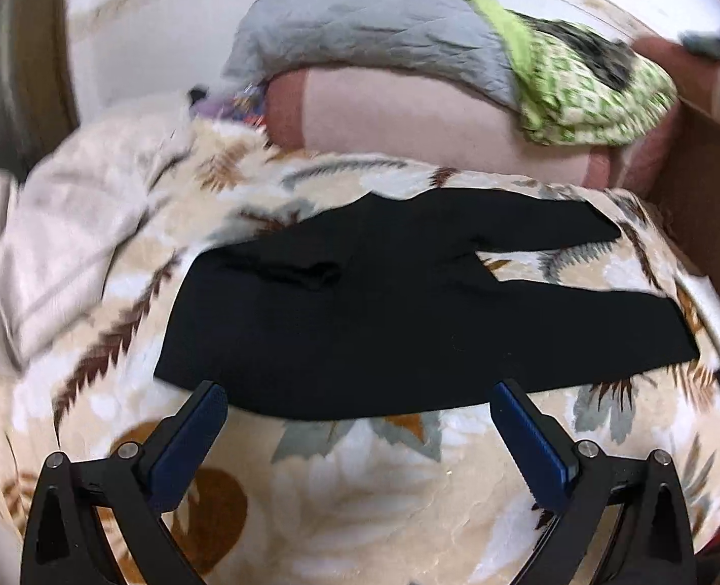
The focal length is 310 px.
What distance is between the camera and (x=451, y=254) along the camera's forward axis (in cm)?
30.7

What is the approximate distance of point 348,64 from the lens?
481 millimetres

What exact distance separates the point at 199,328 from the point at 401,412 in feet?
0.524

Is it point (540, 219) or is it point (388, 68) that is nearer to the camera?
point (540, 219)

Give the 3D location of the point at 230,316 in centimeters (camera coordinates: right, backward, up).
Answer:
(-9.9, -22.4, -1.8)

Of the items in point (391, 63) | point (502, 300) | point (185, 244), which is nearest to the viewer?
point (502, 300)

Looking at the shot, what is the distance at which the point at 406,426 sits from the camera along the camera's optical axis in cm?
19.1

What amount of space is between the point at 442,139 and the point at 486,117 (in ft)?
0.333

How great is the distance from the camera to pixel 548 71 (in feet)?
1.228

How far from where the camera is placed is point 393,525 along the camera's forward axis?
0.143 metres

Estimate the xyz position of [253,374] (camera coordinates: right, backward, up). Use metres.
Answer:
(-0.074, -0.201, -0.056)

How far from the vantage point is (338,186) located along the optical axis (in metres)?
0.420

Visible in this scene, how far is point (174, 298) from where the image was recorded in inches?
8.92

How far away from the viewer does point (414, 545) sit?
13.3 cm

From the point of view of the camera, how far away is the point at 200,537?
12.1 centimetres

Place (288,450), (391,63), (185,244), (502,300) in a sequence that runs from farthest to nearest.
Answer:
(391,63) → (185,244) → (502,300) → (288,450)

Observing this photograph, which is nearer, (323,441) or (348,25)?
(323,441)

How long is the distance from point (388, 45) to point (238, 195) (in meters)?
0.383

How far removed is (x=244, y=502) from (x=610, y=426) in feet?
0.927

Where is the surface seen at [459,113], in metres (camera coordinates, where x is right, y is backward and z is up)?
(0.188, -0.496, 0.337)

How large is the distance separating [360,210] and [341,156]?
23.5 centimetres

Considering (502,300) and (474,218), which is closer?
(502,300)

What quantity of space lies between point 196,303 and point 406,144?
18.88 inches
